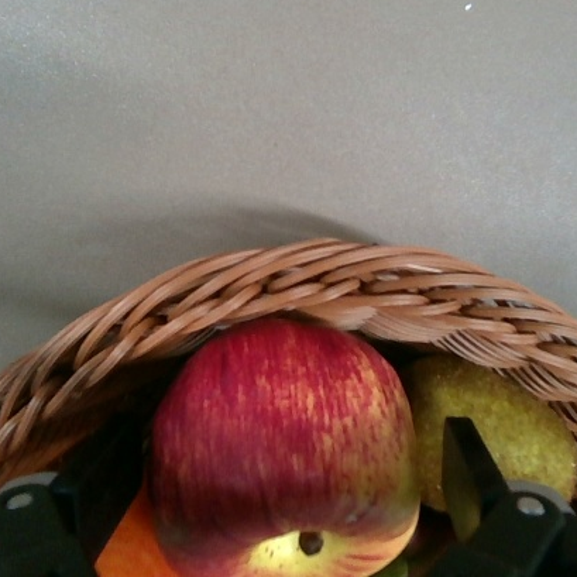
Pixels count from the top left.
If the brownish-green fruit at (507, 414) is towed to the left on screen, is it being pulled toward the red apple?
yes
If the brownish-green fruit at (507, 414) were packed so it is in the same image column as the red apple, would that mean pushing it left?
yes
